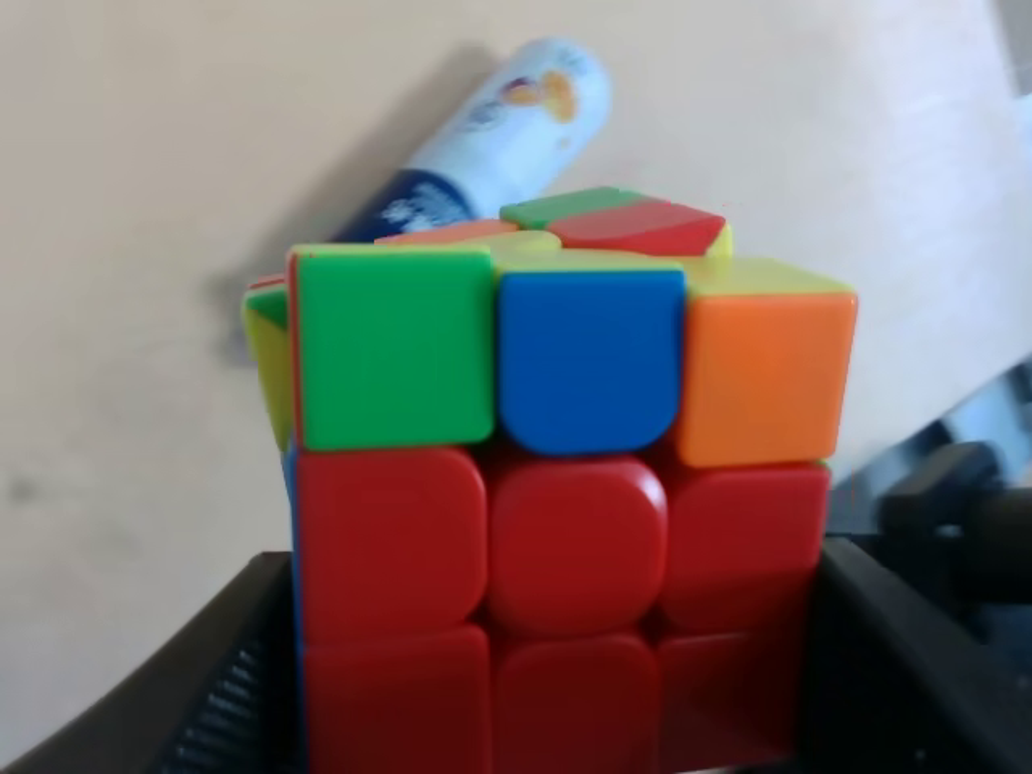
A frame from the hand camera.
the cube near (392, 323) width estimate	1.6 cm
the cube near (392, 323) camera depth	8.0 cm
